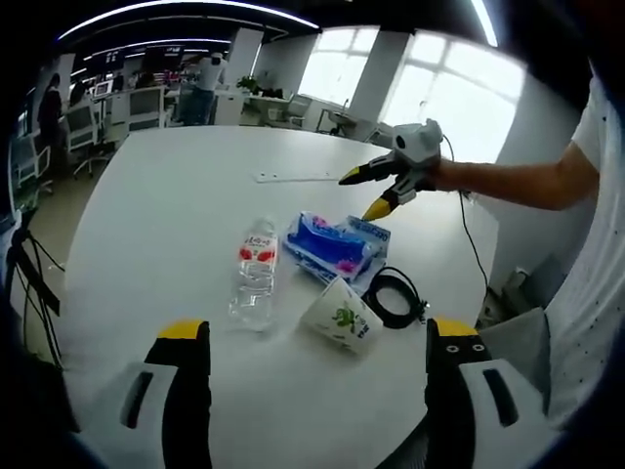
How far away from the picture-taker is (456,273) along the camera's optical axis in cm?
44.6

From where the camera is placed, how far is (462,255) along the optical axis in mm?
535

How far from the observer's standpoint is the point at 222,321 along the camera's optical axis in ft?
0.686

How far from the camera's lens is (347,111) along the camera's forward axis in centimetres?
297.6

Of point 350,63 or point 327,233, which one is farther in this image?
point 350,63

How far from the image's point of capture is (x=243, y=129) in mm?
839

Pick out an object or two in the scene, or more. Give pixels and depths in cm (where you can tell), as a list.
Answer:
- white power strip (293, 177): 56.0 cm
- blue tissue packet (332, 246): 32.8 cm
- coiled black cable (395, 296)
- tipped white paper cup (340, 315): 20.8 cm
- white table (176, 195): 35.0 cm
- clear water bottle (256, 274)

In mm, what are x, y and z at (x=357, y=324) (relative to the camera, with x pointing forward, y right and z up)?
(205, 43, -101)

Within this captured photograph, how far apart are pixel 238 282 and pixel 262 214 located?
8.05 inches

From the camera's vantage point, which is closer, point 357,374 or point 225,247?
point 357,374

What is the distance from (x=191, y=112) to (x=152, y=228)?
253.2 centimetres

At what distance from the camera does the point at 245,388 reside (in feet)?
0.518

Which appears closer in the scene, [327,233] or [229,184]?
[327,233]

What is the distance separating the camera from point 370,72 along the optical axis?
242.0cm

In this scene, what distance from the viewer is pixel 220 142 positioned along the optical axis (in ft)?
2.093

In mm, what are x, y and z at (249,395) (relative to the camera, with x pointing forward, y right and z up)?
(153, -70, -167)

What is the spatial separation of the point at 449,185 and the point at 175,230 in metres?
0.485

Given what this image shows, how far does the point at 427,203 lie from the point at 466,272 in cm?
40.1
